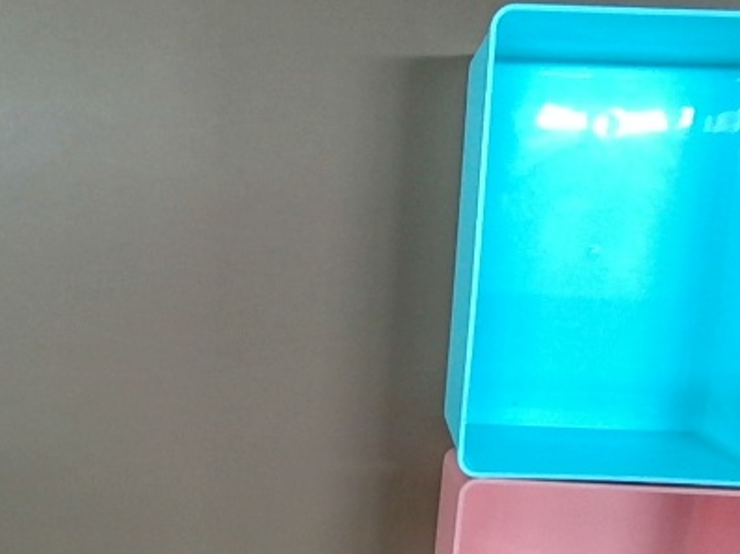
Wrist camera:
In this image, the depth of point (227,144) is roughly 578 mm.
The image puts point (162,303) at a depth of 583 mm.
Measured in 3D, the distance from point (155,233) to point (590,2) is 387 mm.
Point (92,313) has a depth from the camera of 578 mm.
